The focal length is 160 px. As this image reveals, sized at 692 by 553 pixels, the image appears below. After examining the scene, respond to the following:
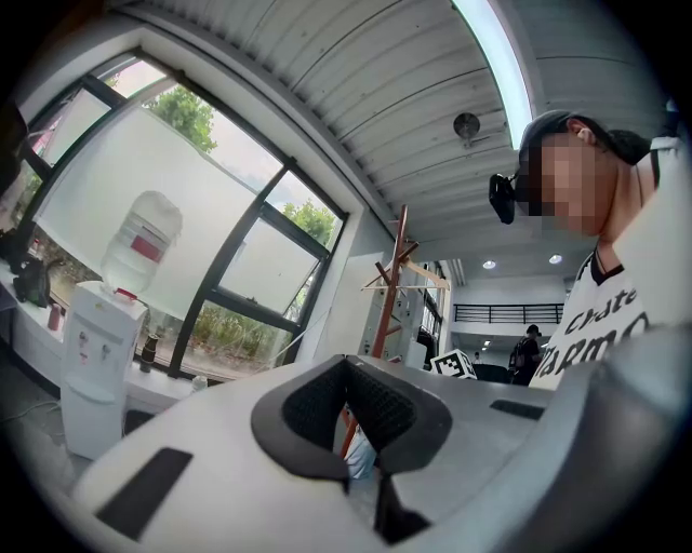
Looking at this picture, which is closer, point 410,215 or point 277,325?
point 277,325

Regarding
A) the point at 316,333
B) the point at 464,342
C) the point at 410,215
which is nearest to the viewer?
the point at 316,333

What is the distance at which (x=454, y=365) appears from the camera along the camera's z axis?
0.894 feet

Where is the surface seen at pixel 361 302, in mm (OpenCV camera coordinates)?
(135, 201, 1235)

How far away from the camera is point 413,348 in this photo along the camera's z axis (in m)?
1.71

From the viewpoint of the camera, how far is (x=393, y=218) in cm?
223.4

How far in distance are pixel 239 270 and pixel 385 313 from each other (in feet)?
4.33

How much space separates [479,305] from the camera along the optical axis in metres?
4.59

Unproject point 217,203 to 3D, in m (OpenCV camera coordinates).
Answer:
(-1.014, -0.592, 1.060)

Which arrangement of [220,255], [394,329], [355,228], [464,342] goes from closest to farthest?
1. [394,329]
2. [220,255]
3. [355,228]
4. [464,342]

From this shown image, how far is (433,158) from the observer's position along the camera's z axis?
134.0 cm

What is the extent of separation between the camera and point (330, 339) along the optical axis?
1.26 meters

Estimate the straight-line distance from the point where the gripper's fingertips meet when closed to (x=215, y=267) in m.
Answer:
1.30

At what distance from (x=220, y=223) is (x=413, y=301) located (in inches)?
79.65

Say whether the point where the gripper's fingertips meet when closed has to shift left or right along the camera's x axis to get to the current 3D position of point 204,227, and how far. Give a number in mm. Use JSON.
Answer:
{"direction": "left", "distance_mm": 1066}

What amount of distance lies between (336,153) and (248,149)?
34.89 inches

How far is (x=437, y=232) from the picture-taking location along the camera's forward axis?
2277 millimetres

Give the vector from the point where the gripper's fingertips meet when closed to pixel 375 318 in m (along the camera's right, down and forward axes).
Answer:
(0.233, 0.260, 1.095)

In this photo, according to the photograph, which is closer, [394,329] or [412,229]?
[394,329]

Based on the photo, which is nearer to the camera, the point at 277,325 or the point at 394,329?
the point at 394,329

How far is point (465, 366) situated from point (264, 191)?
1.67m

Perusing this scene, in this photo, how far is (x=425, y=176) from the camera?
1565 mm

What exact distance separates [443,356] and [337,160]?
74.08 inches

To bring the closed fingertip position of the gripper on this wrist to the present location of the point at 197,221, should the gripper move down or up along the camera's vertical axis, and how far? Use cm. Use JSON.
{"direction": "up", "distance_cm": 46.9}

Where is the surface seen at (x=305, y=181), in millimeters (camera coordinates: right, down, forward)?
(-431, -1067, 1659)

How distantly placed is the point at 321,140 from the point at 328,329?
5.913 ft

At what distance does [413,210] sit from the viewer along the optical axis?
2057 mm
